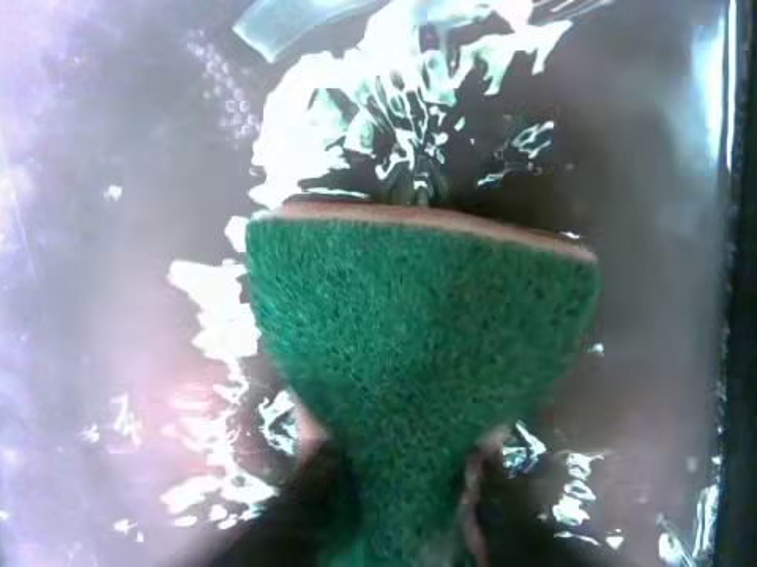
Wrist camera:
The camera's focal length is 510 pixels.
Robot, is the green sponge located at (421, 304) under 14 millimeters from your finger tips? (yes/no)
no
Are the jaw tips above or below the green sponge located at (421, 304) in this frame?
below
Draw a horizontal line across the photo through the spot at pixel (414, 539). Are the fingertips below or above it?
above
